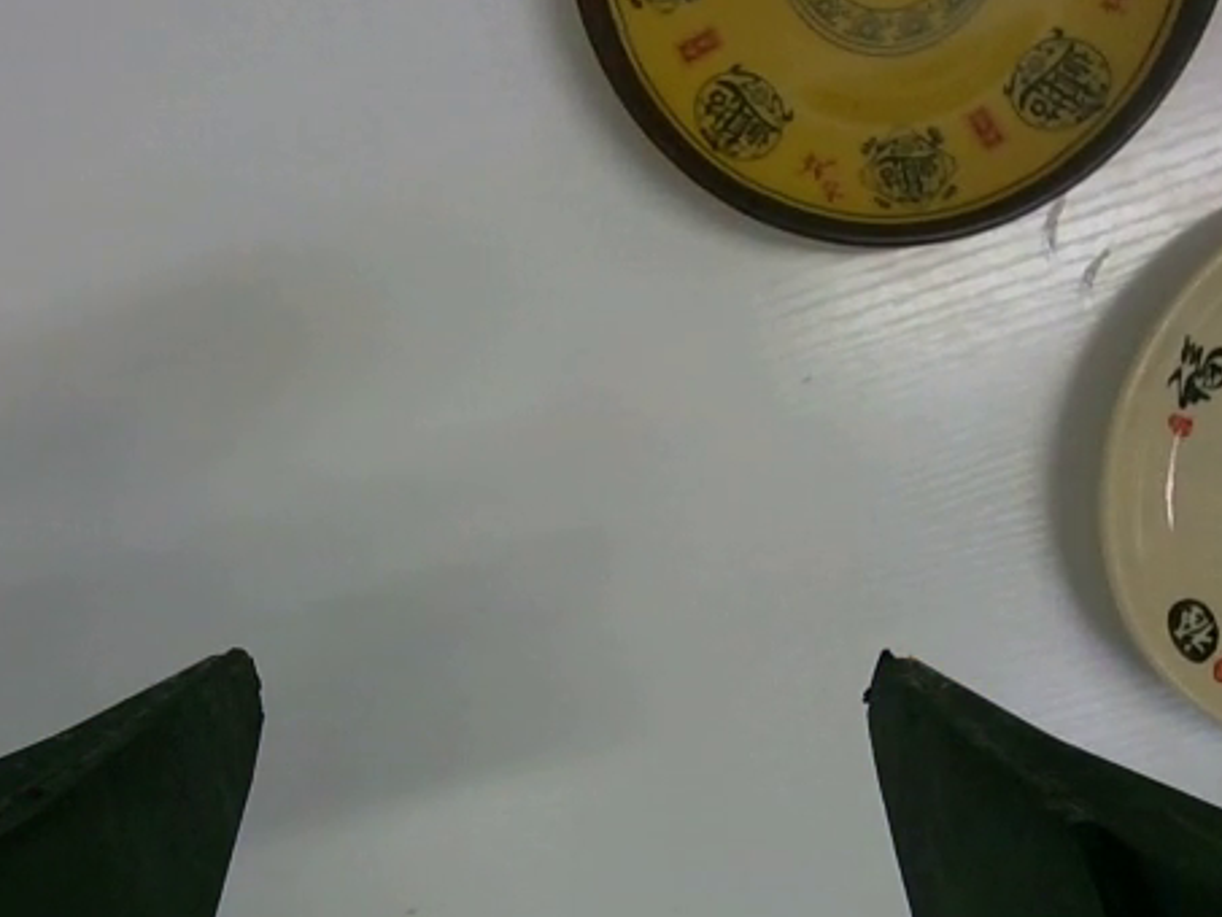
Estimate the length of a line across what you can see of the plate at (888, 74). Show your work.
Actual span ≈ 13.2 cm
Edges: (608, 72), (1177, 72)
Span in pixels = 1177 - 608 = 569 px
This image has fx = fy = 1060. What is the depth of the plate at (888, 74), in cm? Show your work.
Depth = focal length · actual span / span in pixels = 1060 · 13.2 / 569 = 24.6 cm
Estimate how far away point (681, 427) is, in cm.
27.7
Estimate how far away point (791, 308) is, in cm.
26.9
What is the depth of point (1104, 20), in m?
0.247
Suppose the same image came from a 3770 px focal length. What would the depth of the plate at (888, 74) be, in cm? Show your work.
Depth = focal length · actual span / span in pixels = 3770 · 13.2 / 569 = 87.5 cm
